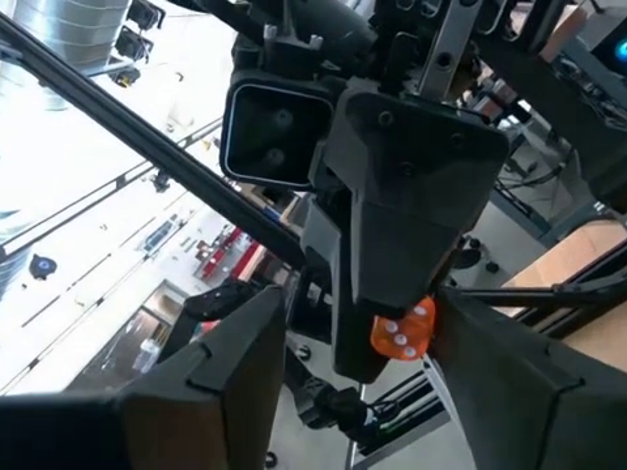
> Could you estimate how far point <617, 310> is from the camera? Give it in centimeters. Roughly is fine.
Around 52 centimeters
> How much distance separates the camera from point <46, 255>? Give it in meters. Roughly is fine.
Around 4.27 meters
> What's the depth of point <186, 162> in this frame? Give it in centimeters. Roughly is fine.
Around 58 centimeters
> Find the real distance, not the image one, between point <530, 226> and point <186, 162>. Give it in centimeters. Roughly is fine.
Around 161 centimeters
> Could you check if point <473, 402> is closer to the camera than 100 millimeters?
Yes
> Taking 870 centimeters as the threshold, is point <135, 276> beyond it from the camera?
No
